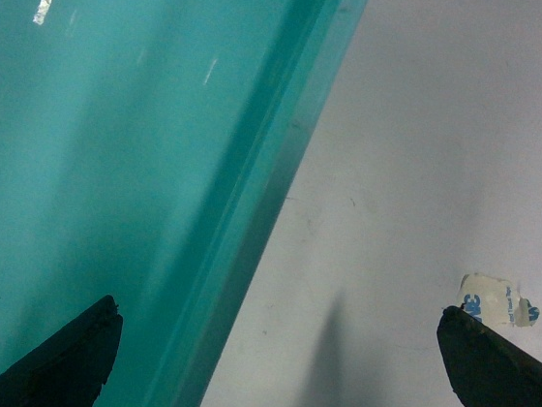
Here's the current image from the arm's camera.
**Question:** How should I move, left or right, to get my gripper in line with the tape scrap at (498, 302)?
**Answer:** Right

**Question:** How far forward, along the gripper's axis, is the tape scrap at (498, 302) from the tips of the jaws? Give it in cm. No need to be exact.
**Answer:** 5 cm

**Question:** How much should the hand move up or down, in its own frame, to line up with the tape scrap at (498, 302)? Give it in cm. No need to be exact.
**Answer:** 4 cm down

